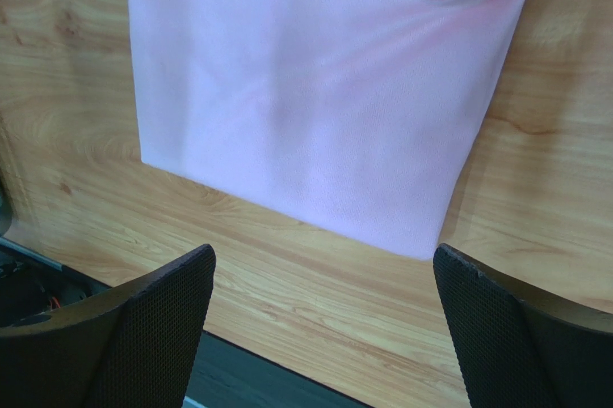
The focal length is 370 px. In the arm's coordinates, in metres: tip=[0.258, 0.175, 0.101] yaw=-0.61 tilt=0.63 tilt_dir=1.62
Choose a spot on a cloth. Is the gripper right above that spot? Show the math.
Cloth: pixel (313, 100)
Spot straight below the gripper: (379, 188)
Gap right in the picture ≈ -0.043 m
Gap up in the picture ≈ 0.047 m
Picture right, in the arm's axes = (cos(yaw), sin(yaw)) = (cos(-0.61), sin(-0.61)) = (0.820, -0.573)
Picture up, in the arm's axes = (-sin(yaw), cos(yaw)) = (0.573, 0.820)
Move = gap right · picture right + gap up · picture up = -0.043 · (0.820, -0.573) + 0.047 · (0.573, 0.820) = (-0.008, 0.063) m
New position = tip + move = (0.258, 0.175) + (-0.008, 0.063) = (0.250, 0.238) m
Distance to move = √((-0.008)² + 0.063²) = 0.064 m
Lined up (within 0.02 m)? 0.064 ≥ 0.02, so no
